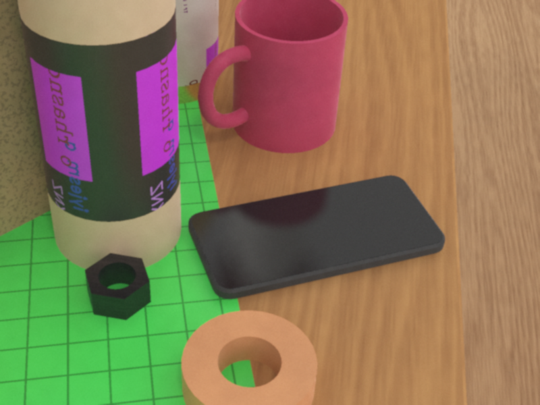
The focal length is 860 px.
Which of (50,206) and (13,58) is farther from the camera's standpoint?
(50,206)

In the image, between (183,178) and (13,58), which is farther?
(183,178)

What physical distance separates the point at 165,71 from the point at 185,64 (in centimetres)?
18.0

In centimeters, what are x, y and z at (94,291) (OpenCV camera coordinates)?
(-9.4, 4.8, 46.1)

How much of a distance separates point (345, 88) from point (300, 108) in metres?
0.099

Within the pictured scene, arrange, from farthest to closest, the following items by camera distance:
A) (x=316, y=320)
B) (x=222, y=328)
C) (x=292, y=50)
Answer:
(x=292, y=50), (x=316, y=320), (x=222, y=328)

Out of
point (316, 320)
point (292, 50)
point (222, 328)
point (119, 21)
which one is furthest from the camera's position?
point (292, 50)

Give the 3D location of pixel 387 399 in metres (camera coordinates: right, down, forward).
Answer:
(0.060, 0.100, 0.438)

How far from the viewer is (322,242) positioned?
0.511 metres

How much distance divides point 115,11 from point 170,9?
0.035 m

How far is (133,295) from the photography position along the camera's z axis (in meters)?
0.463

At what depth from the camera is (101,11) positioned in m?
0.387

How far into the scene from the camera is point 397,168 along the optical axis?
58.3 centimetres

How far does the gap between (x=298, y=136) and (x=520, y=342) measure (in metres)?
0.969

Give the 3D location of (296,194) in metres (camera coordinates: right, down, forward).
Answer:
(0.017, -0.005, 0.544)

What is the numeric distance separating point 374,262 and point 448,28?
182.1 cm

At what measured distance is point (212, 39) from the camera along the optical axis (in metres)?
0.613

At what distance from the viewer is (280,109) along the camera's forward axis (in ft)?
1.858

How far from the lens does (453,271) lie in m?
0.510

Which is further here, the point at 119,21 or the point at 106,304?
the point at 106,304

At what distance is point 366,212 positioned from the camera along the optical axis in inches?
21.00

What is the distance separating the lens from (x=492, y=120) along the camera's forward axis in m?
1.908

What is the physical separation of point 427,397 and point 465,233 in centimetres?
121.6
